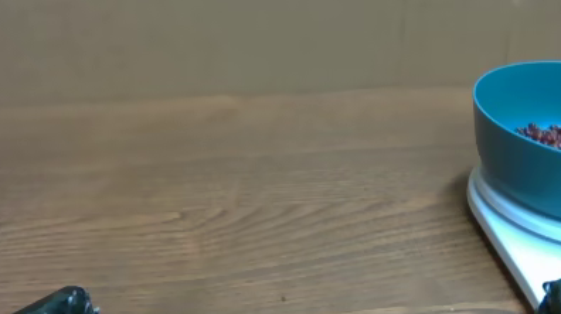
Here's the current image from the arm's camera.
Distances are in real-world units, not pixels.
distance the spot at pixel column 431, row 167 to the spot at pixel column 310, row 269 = 0.17 m
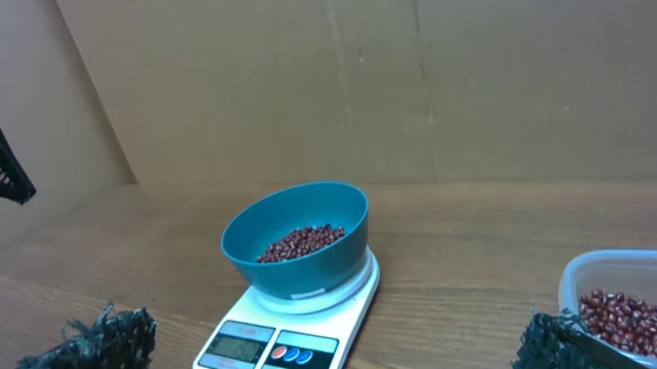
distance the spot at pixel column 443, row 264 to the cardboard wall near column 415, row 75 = 0.30 m
